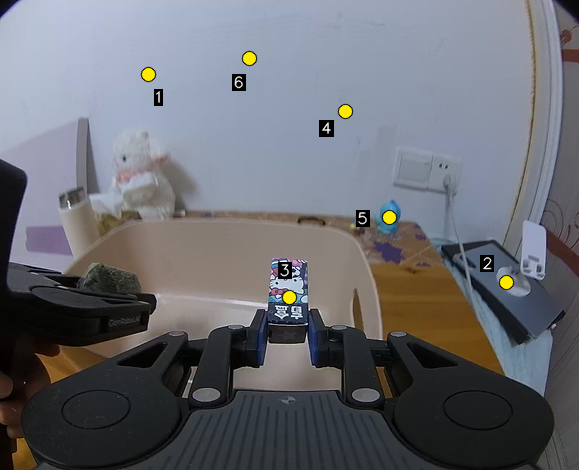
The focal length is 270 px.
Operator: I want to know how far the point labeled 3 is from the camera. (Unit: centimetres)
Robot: 13.5 cm
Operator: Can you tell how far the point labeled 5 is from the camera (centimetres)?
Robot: 52.4 cm
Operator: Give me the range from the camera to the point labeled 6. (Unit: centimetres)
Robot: 44.6 cm
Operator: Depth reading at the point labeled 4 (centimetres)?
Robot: 49.4 cm
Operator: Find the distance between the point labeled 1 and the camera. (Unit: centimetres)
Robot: 46.0 cm
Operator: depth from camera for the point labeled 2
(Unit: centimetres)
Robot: 43.8 cm
